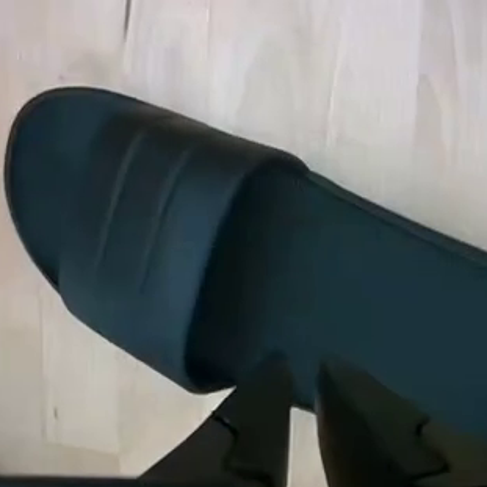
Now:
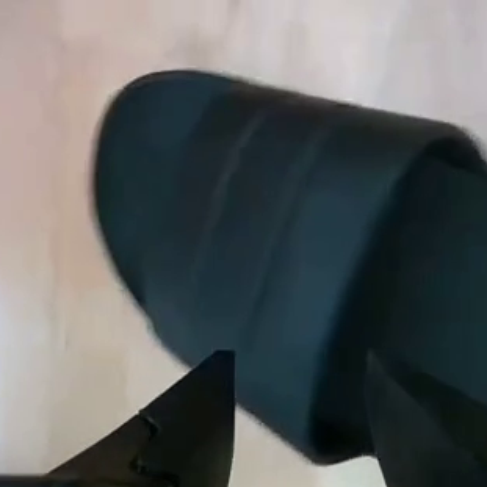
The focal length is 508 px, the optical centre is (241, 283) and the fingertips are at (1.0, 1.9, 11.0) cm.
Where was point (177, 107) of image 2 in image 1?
[78, 121]
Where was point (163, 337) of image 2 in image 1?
[74, 312]
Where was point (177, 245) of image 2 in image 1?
[83, 238]
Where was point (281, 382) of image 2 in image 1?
[164, 335]
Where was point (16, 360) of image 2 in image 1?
out of view
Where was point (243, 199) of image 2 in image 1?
[132, 202]
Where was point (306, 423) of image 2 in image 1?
[181, 363]
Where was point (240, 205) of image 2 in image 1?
[129, 207]
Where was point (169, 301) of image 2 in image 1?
[78, 282]
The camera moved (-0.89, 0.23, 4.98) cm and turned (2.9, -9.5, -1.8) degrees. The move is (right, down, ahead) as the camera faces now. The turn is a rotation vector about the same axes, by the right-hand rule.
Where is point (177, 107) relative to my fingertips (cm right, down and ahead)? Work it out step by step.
Match in image 1: (78, 121)
Lens distortion: small
Corrected for the turn = (78, 121) rotated by (-2.9, 9.5, 1.8) degrees = (173, 151)
Parallax in y = 151 − 107 = 44 px
Pixels from centre = 151 − 283 = -132 px
Depth = (focal length × move down − pixels from centre × move ahead) ÷ parallax = (508 × 0.23 − (-132) × 4.98) ÷ 44 = (116.84 − (-657.36)) ÷ 44 = 774.2 ÷ 44 = 17.6 cm
Right of the camera = (x − centre x) × depth ÷ focal length = (177 − 241) × 17.6 ÷ 508 = -2.2 cm
Down from the camera = (y − centre y) × depth ÷ focal length = (107 − 283) × 17.6 ÷ 508 = -6.1 cm
Offset = (right, down, depth) − fingertips = (-2.2, -6.1, 17.6) − (1.0, 1.9, 11.0) = (-3.2, -8.0, 6.6) cm
Would closing now pinch that exact spot? no
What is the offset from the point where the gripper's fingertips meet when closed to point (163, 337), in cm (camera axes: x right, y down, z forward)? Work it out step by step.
Match in image 1: (74, 312)
Lens distortion: small
Corrected for the turn = (74, 312) rotated by (-2.9, 9.5, 1.8) degrees = (162, 333)
Parallax in y = 333 − 337 = -4 px, too small to triangulate
Depth ≈ 16.6 cm
Right of the camera = (x − centre x) × depth ÷ focal length = (163 − 241) × 16.6 ÷ 508 = -2.5 cm
Down from the camera = (y − centre y) × depth ÷ focal length = (337 − 283) × 16.6 ÷ 508 = 1.8 cm
Offset = (right, down, depth) − fingertips = (-2.5, 1.8, 16.6) − (1.0, 1.9, 11.0) = (-3.5, -0.1, 5.6) cm
Would closing now pinch that exact spot? no
